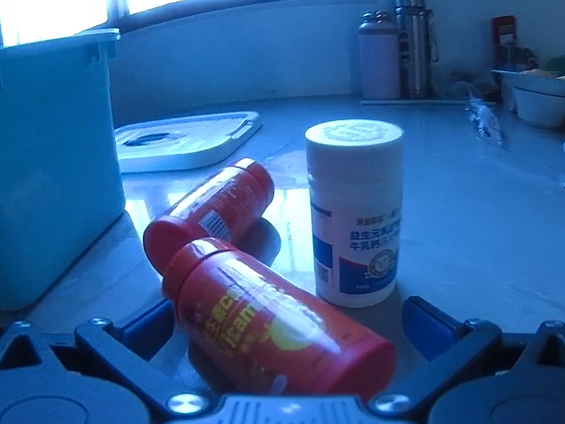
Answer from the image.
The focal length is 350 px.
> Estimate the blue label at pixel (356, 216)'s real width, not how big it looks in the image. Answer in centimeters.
About 4.7 centimeters.
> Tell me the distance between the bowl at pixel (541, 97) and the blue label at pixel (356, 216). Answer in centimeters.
About 50.8 centimeters.
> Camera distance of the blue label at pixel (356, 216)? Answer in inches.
About 6.7 inches.
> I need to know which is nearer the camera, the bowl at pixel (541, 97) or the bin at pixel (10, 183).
The bin.
